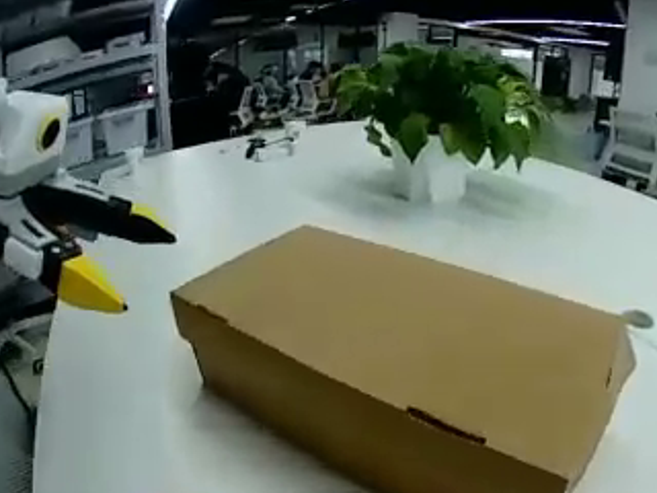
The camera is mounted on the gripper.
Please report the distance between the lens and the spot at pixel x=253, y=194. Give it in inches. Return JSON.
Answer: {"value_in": 35.7}
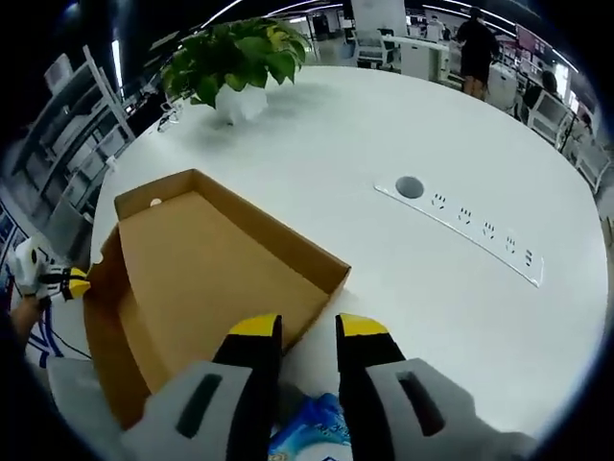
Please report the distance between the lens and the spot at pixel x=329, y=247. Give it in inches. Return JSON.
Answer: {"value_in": 8.8}
